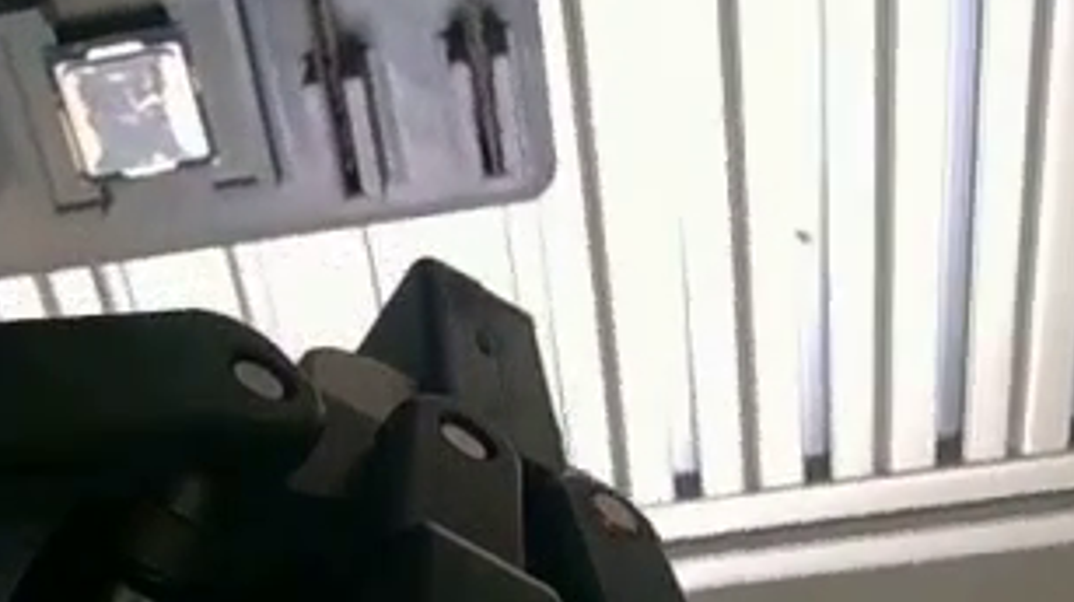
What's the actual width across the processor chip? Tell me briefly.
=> Around 35 mm across.
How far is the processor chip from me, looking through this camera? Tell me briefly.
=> Estimated at 344 mm.
